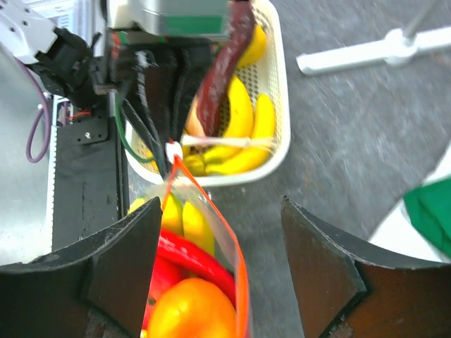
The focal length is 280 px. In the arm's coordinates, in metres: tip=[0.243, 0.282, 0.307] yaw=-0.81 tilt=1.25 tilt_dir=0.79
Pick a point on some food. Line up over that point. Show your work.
Food: pixel (194, 310)
Spot straight below the gripper: (235, 254)
Offset right in the image ≈ -0.029 m
Offset up in the image ≈ -0.059 m
Image right, in the arm's axes = (cos(yaw), sin(yaw)) = (cos(-0.81), sin(-0.81)) = (0.689, -0.724)
Image up, in the arm's axes = (-sin(yaw), cos(yaw)) = (0.724, 0.689)
Move = offset right * image right + offset up * image up = -0.029 * (0.689, -0.724) + (-0.059) * (0.724, 0.689) = (-0.063, -0.020) m
Target = tip + move = (0.243, 0.282) + (-0.063, -0.020) = (0.180, 0.262) m
Length of the move = sqrt((-0.063)^2 + (-0.020)^2) = 0.066 m
Lined up to begin with (within 0.02 m)? 0.066 >= 0.02, so no
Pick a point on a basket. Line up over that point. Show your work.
Basket: pixel (265, 77)
Spot straight below the gripper: (235, 254)
Offset right in the image ≈ 0.062 m
Offset up in the image ≈ 0.316 m
Image right, in the arm's axes = (cos(yaw), sin(yaw)) = (cos(-0.81), sin(-0.81)) = (0.689, -0.724)
Image up, in the arm's axes = (-sin(yaw), cos(yaw)) = (0.724, 0.689)
Move = offset right * image right + offset up * image up = 0.062 * (0.689, -0.724) + 0.316 * (0.724, 0.689) = (0.272, 0.173) m
Target = tip + move = (0.243, 0.282) + (0.272, 0.173) = (0.515, 0.455) m
Length of the move = sqrt(0.272^2 + 0.173^2) = 0.322 m
Lined up to begin with (within 0.02 m)? 0.322 >= 0.02, so no
